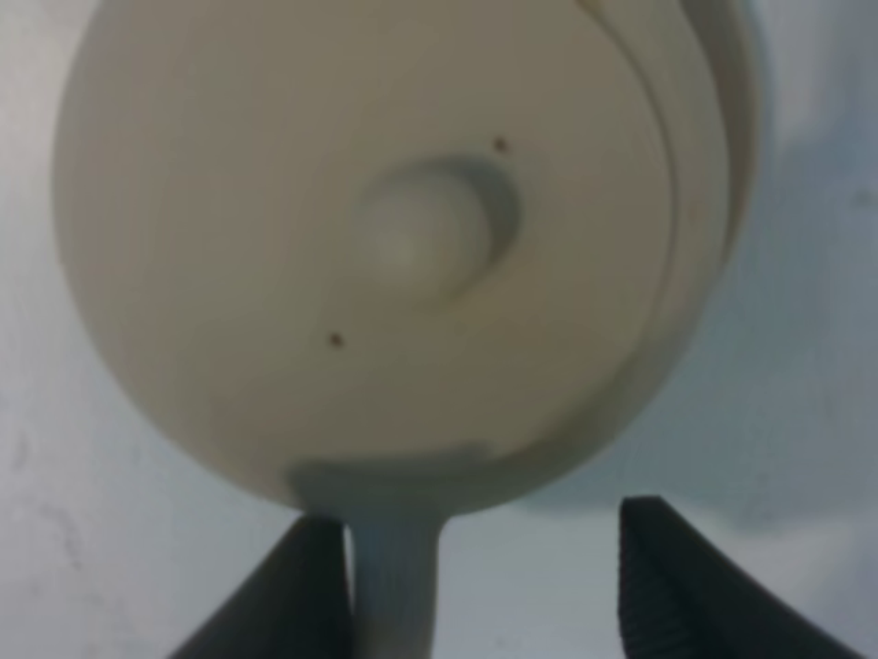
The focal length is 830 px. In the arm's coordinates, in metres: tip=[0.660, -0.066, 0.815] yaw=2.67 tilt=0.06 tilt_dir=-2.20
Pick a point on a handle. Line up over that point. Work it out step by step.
Handle: pixel (388, 591)
Where the gripper would land: (443, 390)
Offset right in the image ≈ -0.010 m
Offset up in the image ≈ -0.003 m
Image right, in the arm's axes = (cos(yaw), sin(yaw)) = (cos(2.67), sin(2.67)) = (-0.891, 0.454)
Image up, in the arm's axes = (-sin(yaw), cos(yaw)) = (-0.454, -0.891)
Move = offset right × image right + offset up × image up = -0.010 × (-0.891, 0.454) + (-0.003) × (-0.454, -0.891) = (0.010, -0.002) m
Goal = tip + move = (0.660, -0.066) + (0.010, -0.002) = (0.670, -0.068) m
Length of the move = √(0.010² + (-0.002)²) = 0.010 m
Already lined up (within 0.02 m)? 0.010 < 0.02, so yes
